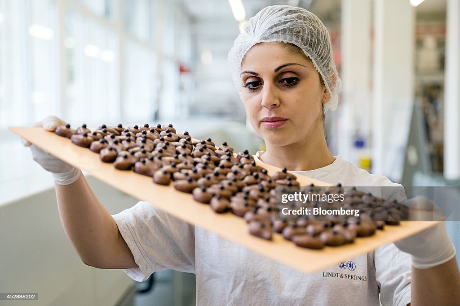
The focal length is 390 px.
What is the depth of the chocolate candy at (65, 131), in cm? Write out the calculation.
Opposite edges: (56, 127), (76, 133)
Real size: about 5.5 cm
Apparent size = sqrt((76 - 56)^2 + (133 - 127)^2) = 21 px
Depth = focal length * real size / apparent size = 390 * 5.5 / 21 = 102.1 cm
